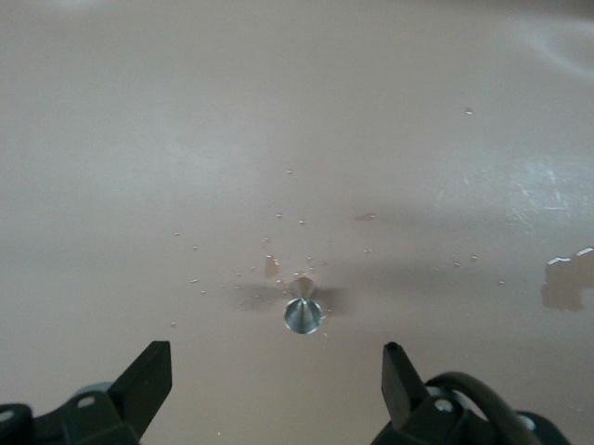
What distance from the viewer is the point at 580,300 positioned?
0.568 m

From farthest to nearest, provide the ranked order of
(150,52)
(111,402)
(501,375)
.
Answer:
(501,375) → (150,52) → (111,402)

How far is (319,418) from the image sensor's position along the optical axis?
1.942 feet

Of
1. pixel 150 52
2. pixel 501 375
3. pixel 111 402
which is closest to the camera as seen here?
pixel 111 402

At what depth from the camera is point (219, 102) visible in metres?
0.536

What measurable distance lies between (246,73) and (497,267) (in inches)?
19.24

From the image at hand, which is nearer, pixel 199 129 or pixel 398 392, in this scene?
pixel 398 392

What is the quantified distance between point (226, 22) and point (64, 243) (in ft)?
1.382

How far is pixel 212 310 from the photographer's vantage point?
573 mm

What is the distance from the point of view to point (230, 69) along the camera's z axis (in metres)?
0.531

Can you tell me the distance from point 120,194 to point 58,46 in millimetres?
233

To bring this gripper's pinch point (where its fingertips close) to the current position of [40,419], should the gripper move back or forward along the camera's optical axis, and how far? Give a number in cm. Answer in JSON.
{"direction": "back", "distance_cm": 5.8}

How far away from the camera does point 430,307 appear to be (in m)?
0.570

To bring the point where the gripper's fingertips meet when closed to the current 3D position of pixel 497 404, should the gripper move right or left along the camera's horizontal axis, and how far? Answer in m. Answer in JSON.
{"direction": "right", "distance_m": 0.075}

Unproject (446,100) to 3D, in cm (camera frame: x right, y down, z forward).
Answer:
(22.0, -18.8, 53.4)

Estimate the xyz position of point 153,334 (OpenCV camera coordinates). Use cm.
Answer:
(-23.7, 17.5, 57.9)

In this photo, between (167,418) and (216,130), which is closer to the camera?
(216,130)

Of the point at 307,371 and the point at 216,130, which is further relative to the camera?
the point at 307,371

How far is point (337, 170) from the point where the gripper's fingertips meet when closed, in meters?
0.415

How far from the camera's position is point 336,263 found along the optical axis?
0.563 metres

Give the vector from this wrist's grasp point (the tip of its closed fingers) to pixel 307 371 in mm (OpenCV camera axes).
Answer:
(23, 174, 419)

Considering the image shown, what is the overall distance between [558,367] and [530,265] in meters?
0.179

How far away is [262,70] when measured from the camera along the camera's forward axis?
0.531m

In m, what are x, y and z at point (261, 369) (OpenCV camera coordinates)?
(-0.063, 0.233, 0.584)

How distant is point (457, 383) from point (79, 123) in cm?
60.2

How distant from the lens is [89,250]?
0.563 meters

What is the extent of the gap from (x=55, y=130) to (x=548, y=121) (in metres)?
0.746
